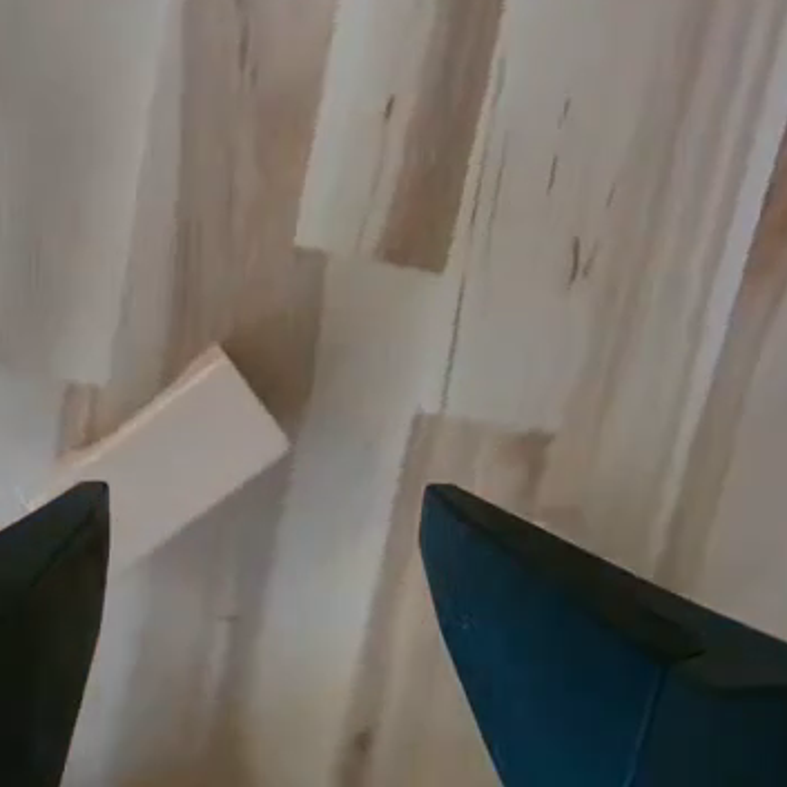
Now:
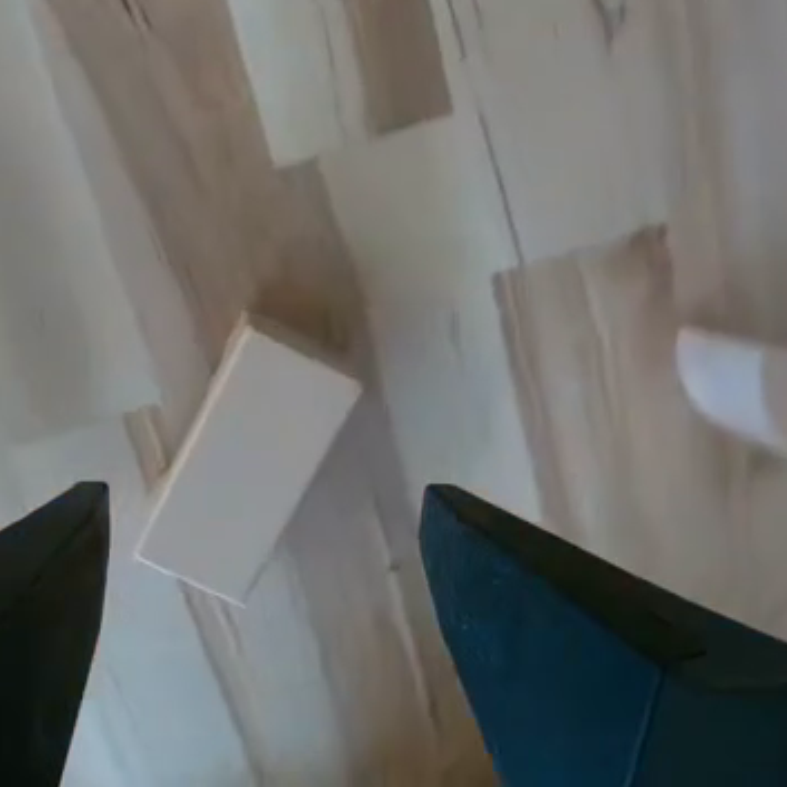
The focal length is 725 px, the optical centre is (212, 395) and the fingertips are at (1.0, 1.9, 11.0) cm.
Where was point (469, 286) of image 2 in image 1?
[396, 412]
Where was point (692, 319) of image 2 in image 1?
[542, 517]
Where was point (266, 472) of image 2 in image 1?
[178, 484]
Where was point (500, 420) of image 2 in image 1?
[370, 531]
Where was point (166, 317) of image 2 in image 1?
[146, 319]
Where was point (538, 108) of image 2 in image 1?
[503, 304]
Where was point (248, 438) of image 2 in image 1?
[178, 447]
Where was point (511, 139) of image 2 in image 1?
[474, 317]
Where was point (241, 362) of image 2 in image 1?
[202, 384]
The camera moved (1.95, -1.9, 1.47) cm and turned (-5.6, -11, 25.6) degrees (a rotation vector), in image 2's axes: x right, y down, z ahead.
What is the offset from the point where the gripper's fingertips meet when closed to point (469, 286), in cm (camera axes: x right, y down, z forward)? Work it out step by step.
Match in image 1: (396, 412)
Lens distortion: small
Corrected for the turn = (396, 412) rotated by (5.6, 11, -25.6) degrees = (523, 222)
Shift in y = 222 - 286 = -64 px
Pixels from centre = 222 - 395 = -173 px
Depth = (focal length * move down - pixels from centre * move ahead) / shift = (725 * (-1.9) - (-173) * 1.47) / (-64) = (-1377.5 - (-254.31)) / (-64) = -1123.19 / (-64) = 17.5 cm
Right of the camera = (x - centre x) * depth / focal length = (469 - 212) * 17.5 / 725 = 6.2 cm
Down from the camera = (y - centre y) * depth / focal length = (286 - 395) * 17.5 / 725 = -2.6 cm
Offset = (right, down, depth) - fingertips = (6.2, -2.6, 17.5) - (1.0, 1.9, 11.0) = (5.2, -4.5, 6.5) cm
Would the fingertips close on that exact spot? no
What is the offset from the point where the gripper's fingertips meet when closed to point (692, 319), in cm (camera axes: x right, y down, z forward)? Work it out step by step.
Match in image 1: (542, 517)
Lens distortion: small
Corrected for the turn = (542, 517) rotated by (5.6, 11, -25.6) degrees = (731, 252)
Shift in y = 252 - 319 = -67 px
Pixels from centre = 252 - 395 = -143 px
Depth = (focal length * move down - pixels from centre * move ahead) / shift = (725 * (-1.9) - (-143) * 1.47) / (-67) = (-1377.5 - (-210.21)) / (-67) = -1167.29 / (-67) = 17.4 cm
Right of the camera = (x - centre x) * depth / focal length = (692 - 212) * 17.4 / 725 = 11.5 cm
Down from the camera = (y - centre y) * depth / focal length = (319 - 395) * 17.4 / 725 = -1.8 cm
Offset = (right, down, depth) - fingertips = (11.5, -1.8, 17.4) - (1.0, 1.9, 11.0) = (10.5, -3.7, 6.4) cm
Would the fingertips close on that exact spot? no
